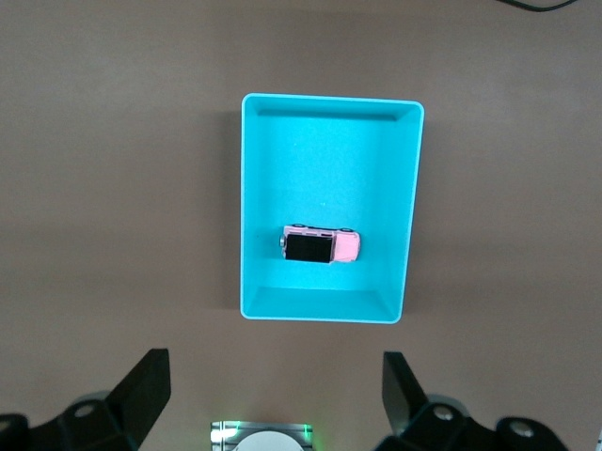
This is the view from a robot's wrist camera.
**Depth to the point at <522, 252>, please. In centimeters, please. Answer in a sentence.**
The distance from the camera to the point at <522, 252> is 62.5 cm.

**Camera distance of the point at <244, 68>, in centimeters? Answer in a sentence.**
The camera is separated from the point at <244, 68> by 55.6 cm.

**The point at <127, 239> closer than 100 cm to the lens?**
Yes

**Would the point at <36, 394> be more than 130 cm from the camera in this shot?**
No

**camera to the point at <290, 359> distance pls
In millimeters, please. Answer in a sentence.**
The range from the camera to the point at <290, 359> is 668 mm.

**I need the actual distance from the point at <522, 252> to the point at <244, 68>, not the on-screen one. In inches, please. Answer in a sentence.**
Between the point at <522, 252> and the point at <244, 68>, the distance is 21.9 in.

